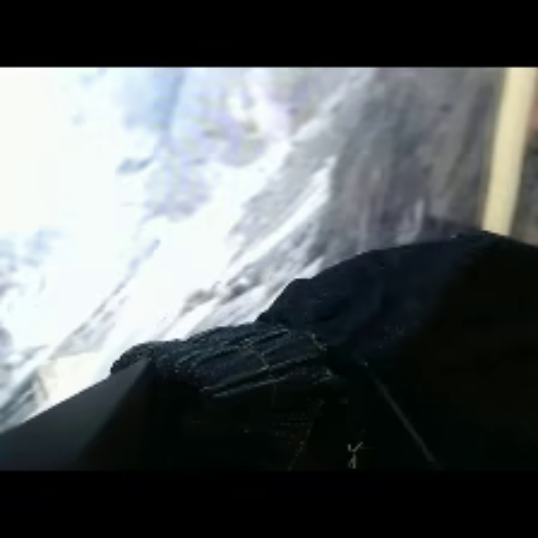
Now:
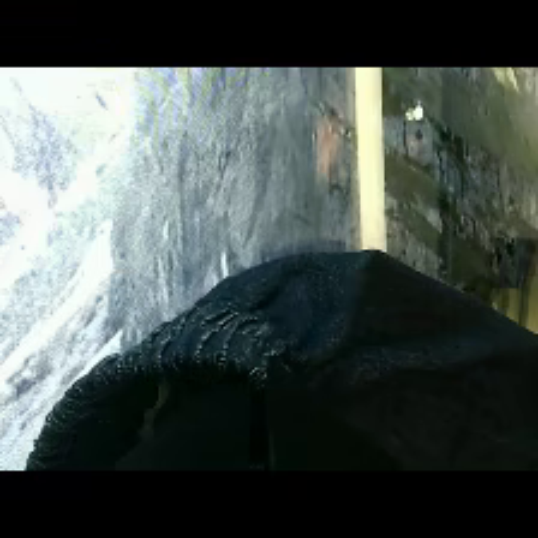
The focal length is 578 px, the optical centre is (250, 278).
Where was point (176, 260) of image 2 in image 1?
[379, 201]
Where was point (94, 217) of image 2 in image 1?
[323, 151]
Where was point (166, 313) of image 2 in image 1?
[361, 249]
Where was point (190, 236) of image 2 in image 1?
[397, 181]
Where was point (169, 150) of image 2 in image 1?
[397, 98]
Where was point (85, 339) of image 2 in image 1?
[292, 259]
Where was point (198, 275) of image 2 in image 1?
[395, 217]
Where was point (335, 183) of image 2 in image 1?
[535, 149]
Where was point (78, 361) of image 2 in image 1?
[282, 277]
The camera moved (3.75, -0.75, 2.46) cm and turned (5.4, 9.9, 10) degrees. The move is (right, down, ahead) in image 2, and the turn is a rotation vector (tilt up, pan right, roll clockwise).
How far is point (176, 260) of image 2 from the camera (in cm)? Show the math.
In image 1: (379, 201)
Lens distortion: small
With the camera's turn undone = (379, 201) rotated by (-5.4, -9.9, -10) degrees = (267, 245)
Parallax in x = 267 - 176 = 91 px
Pixels from centre = 267 - 250 = 17 px
Depth = (focal length × move right - pixels from centre × move ahead) / parallax = (578 × 3.75 - 17 × 2.46) / 91 = (2167.5 - 41.82) / 91 = 2125.68 / 91 = 23.4 cm
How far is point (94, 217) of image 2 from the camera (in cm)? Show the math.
In image 1: (323, 151)
Lens distortion: small
With the camera's turn undone = (323, 151) rotated by (-5.4, -9.9, -10) degrees = (205, 205)
Parallax in x = 205 - 94 = 111 px
Pixels from centre = 205 - 250 = -45 px
Depth = (focal length × move right - pixels from centre × move ahead) / parallax = (578 × 3.75 - (-45) × 2.46) / 111 = (2167.5 - (-110.7)) / 111 = 2278.2 / 111 = 20.5 cm
